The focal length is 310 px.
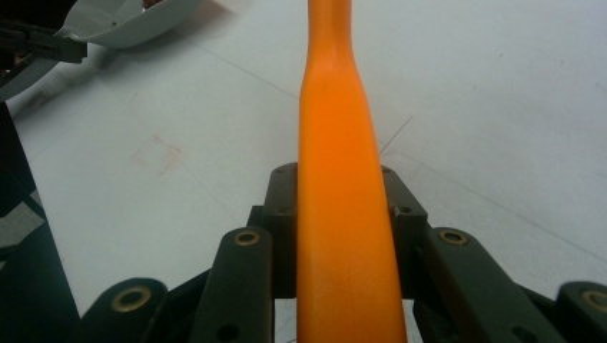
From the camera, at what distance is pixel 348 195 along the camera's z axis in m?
0.079

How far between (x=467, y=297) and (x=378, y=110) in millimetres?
159

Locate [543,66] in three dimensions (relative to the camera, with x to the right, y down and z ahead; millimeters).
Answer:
(138, -60, 177)

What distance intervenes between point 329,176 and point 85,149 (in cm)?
29.0

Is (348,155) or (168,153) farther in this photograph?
(168,153)

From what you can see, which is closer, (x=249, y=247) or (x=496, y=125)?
(x=249, y=247)

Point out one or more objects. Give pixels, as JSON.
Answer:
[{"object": "dustpan", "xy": [122, 22]}]

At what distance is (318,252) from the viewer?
0.235 feet

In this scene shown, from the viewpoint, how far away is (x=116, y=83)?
0.327 metres

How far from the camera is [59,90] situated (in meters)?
0.357

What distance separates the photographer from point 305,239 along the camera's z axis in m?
0.075

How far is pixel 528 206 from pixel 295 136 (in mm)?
134

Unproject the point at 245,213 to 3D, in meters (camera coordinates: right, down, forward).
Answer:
(-0.035, 0.026, 0.191)

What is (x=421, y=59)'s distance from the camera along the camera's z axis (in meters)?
0.209

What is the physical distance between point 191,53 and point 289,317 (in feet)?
0.880

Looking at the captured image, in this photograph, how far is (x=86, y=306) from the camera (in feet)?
0.638

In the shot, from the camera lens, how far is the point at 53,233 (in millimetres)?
239

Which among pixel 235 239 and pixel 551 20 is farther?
pixel 551 20
